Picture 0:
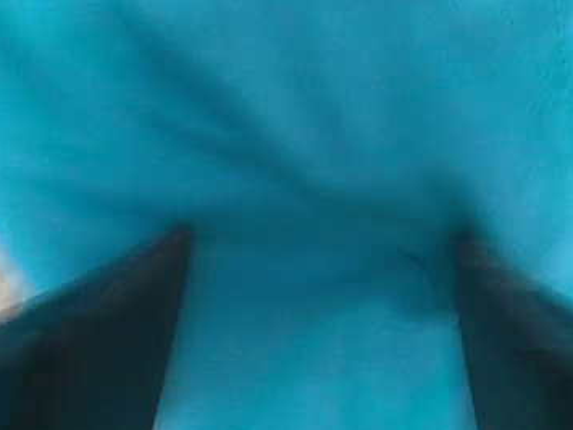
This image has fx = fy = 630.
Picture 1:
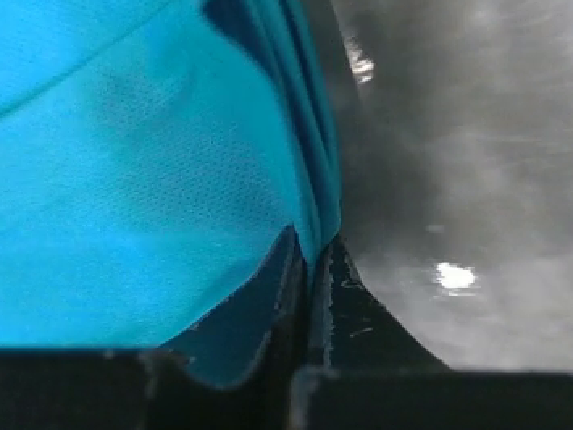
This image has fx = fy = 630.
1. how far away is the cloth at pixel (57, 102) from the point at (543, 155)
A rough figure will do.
0.12 metres
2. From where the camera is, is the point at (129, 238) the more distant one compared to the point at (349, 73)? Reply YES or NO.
YES
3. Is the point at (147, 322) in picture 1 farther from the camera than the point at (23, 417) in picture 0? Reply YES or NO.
YES
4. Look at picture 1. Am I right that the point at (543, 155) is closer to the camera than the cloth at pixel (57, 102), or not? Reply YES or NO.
YES
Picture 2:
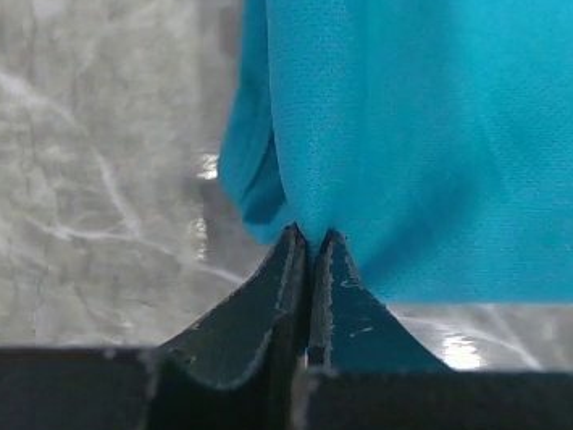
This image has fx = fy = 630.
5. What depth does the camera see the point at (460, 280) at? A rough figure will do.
0.20 metres
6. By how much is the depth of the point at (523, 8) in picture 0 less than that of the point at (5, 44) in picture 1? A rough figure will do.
0.03 metres
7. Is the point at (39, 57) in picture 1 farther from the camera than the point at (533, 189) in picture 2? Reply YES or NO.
NO
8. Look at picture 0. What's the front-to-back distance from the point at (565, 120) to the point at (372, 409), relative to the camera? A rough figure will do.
0.03 metres
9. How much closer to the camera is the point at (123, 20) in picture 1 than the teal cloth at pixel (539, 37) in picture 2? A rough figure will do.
0.04 metres
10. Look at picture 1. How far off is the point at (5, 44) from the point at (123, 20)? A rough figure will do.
0.03 metres
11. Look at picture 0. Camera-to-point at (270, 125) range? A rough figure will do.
0.14 metres
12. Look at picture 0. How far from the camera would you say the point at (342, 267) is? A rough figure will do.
0.16 metres
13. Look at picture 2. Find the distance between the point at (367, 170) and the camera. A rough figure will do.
0.19 metres
